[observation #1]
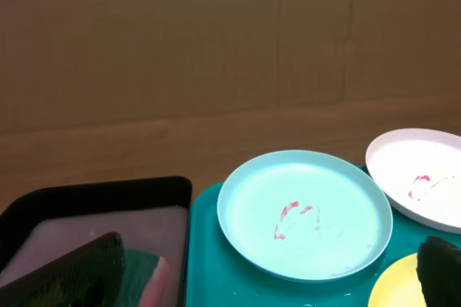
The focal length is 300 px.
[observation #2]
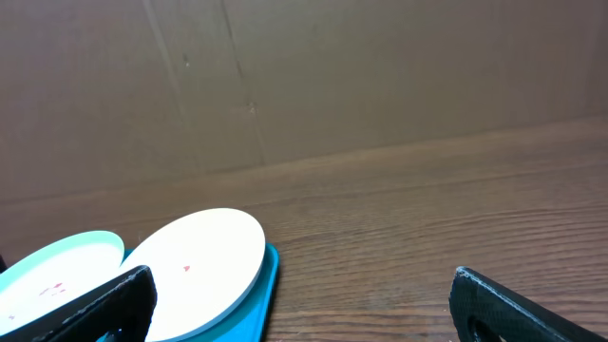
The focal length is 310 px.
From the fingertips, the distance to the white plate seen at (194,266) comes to 316 mm.
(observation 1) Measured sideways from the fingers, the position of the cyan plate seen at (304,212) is 36 mm to the right.
